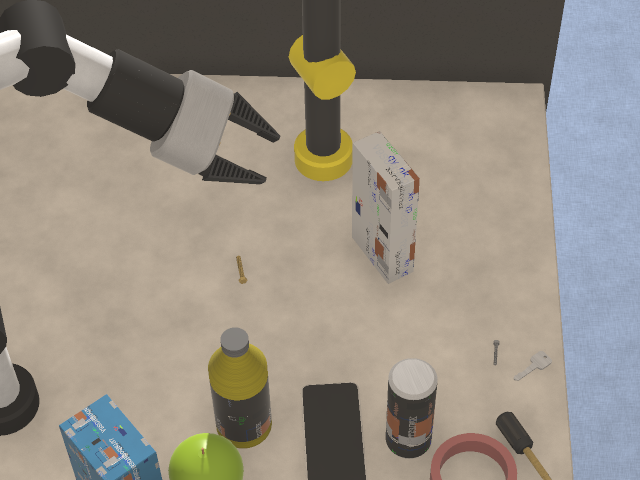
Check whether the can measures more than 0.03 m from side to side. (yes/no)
Yes.
